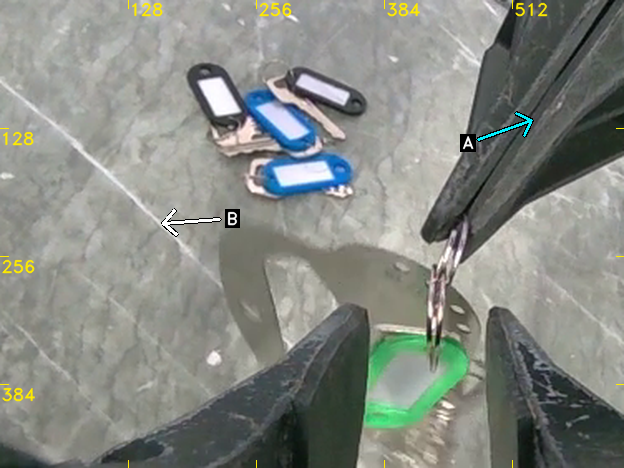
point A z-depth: 15.1 cm
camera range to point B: 36.1 cm
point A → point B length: 24.0 cm
